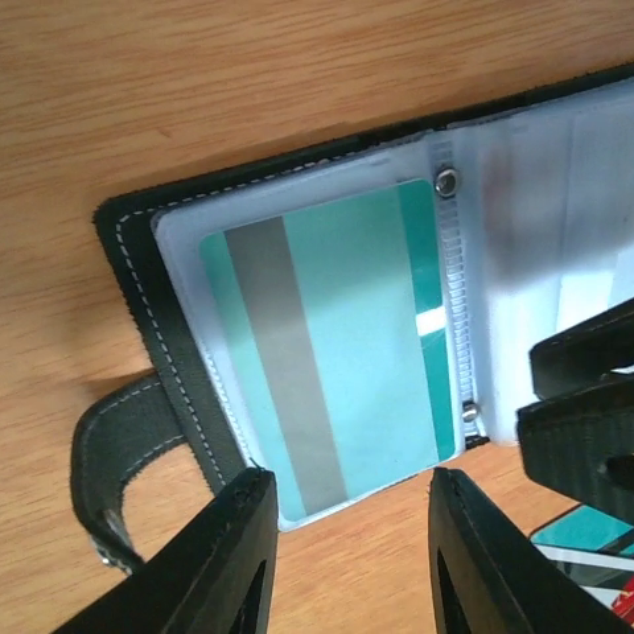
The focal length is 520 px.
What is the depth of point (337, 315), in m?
0.124
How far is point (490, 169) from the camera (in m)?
0.120
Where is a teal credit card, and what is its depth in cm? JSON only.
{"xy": [325, 289], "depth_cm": 12.0}
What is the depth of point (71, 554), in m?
0.135
